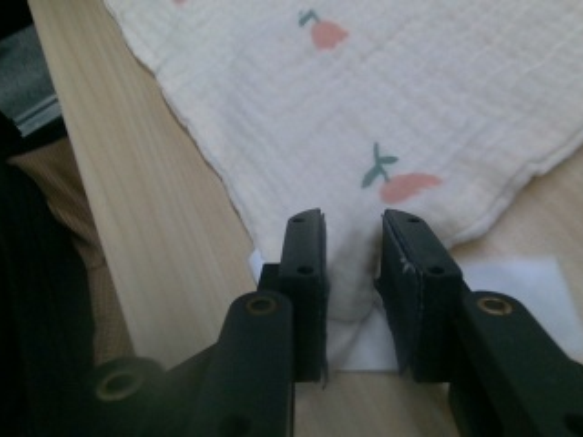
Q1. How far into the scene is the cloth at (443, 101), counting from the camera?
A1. 136 millimetres

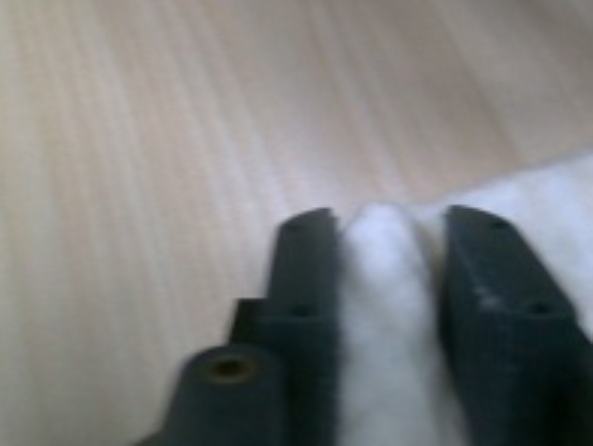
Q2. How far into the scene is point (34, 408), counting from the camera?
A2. 110 millimetres

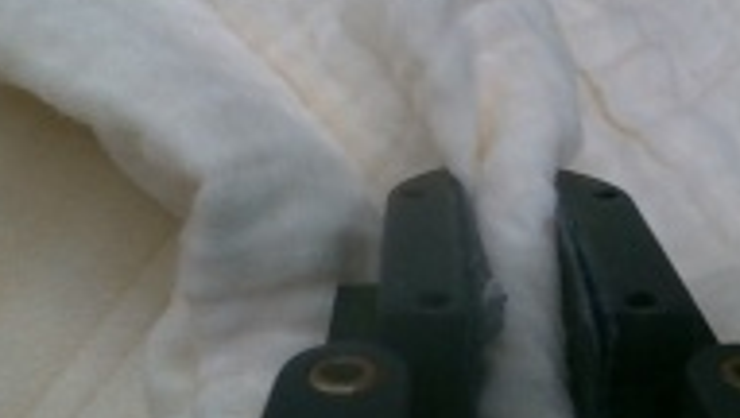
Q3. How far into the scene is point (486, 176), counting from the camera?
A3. 101 millimetres

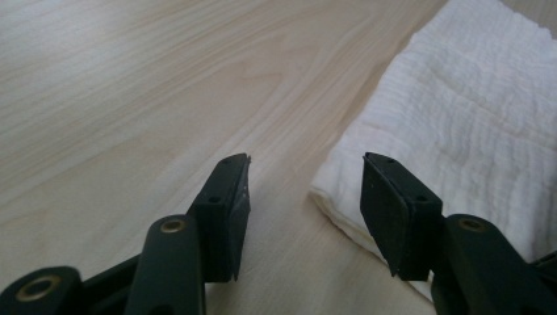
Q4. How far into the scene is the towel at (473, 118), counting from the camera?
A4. 191 millimetres

